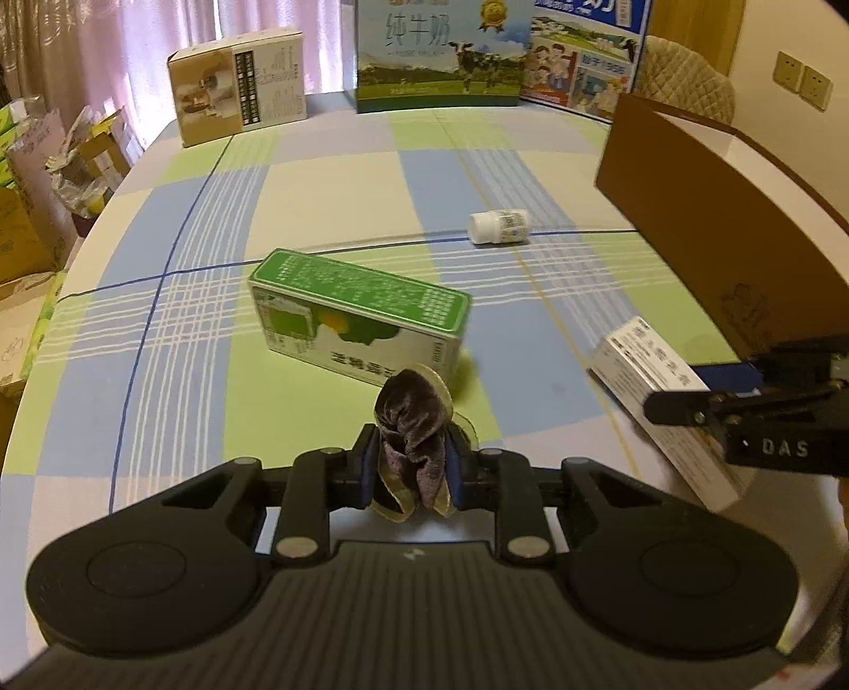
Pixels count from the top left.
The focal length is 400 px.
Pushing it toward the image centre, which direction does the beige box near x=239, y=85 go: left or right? Right
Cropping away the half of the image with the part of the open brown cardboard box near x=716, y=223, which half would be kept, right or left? Left
